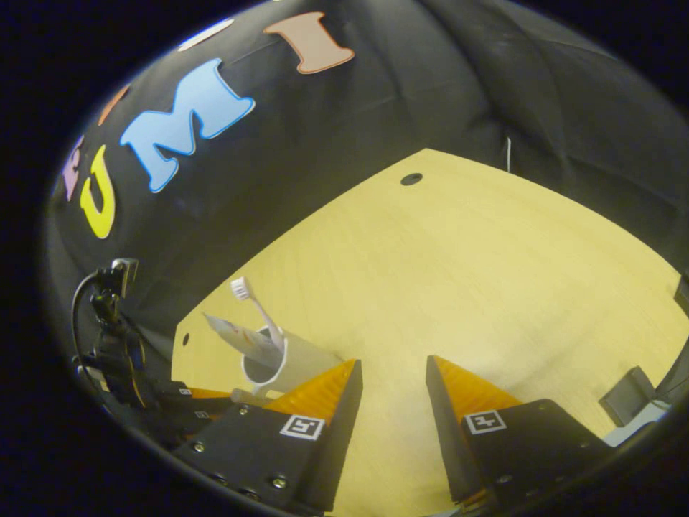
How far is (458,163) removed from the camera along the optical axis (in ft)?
1.51

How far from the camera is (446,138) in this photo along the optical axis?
562 mm

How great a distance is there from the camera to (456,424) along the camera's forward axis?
0.06 metres

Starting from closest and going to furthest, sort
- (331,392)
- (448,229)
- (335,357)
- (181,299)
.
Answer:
(331,392), (335,357), (448,229), (181,299)

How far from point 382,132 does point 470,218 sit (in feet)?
1.29

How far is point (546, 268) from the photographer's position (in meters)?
0.20

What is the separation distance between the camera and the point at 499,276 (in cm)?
23.1

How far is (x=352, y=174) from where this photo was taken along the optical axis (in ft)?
2.01

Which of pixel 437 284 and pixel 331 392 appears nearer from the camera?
pixel 331 392

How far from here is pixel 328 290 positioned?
1.258ft

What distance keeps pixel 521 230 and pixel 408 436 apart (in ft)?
1.05

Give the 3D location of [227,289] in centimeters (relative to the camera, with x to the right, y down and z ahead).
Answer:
(-35.6, 9.2, 64.2)

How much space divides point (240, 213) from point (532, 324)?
675mm

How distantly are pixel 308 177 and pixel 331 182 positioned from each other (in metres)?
0.06

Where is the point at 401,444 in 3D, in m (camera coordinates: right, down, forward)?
(0.046, 0.203, 0.154)

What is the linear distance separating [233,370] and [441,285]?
0.41m

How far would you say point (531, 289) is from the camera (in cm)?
19.5

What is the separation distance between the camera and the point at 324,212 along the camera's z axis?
2.033ft

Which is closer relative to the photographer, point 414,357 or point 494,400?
point 494,400

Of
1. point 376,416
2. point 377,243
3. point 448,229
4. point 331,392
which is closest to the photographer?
point 331,392

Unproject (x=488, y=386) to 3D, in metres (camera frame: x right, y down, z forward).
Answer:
(0.070, 0.072, 0.085)

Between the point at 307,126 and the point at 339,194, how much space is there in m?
0.24
